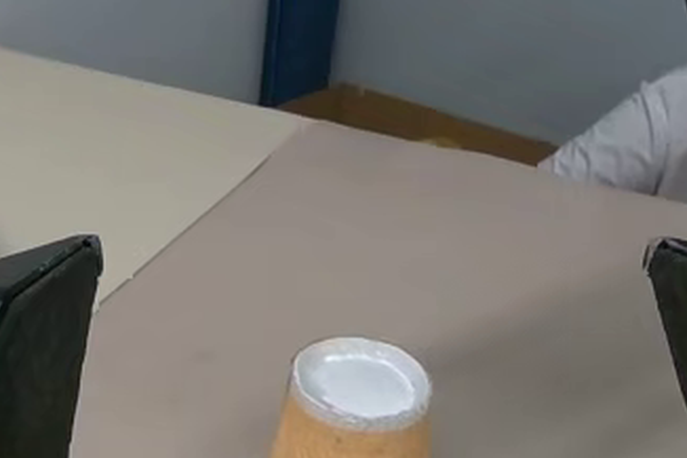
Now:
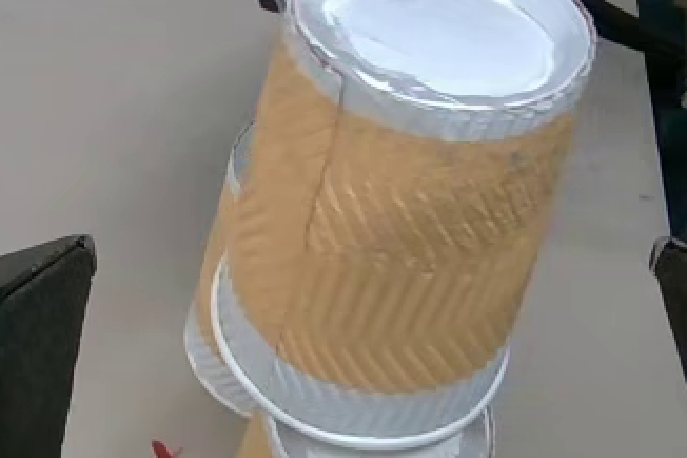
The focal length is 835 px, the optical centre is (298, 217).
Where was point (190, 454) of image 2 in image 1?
out of view
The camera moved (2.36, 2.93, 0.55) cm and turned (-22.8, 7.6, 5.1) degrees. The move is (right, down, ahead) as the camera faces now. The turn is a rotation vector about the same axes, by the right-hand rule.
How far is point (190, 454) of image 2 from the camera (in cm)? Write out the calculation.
Match in image 1: out of view, so can't triangulate
Estimated depth ≈ 25.6 cm
